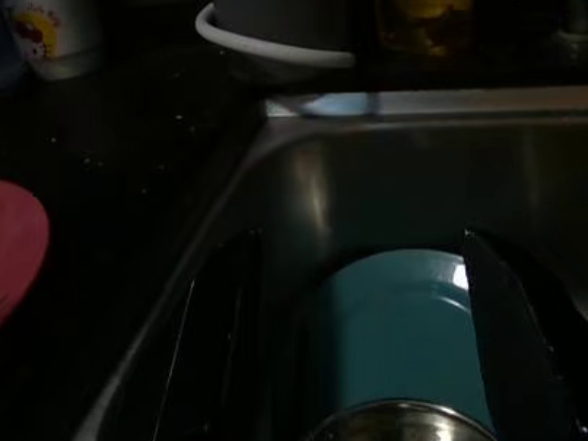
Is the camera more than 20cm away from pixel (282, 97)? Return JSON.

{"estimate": true}

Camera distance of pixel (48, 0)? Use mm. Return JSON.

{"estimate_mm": 503}

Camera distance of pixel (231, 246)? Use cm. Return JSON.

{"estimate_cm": 10.1}

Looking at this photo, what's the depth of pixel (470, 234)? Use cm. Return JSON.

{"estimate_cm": 10.9}

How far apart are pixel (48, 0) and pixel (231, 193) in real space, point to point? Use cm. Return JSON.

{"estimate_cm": 27.1}

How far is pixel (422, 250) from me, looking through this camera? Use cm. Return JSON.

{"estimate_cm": 48.8}

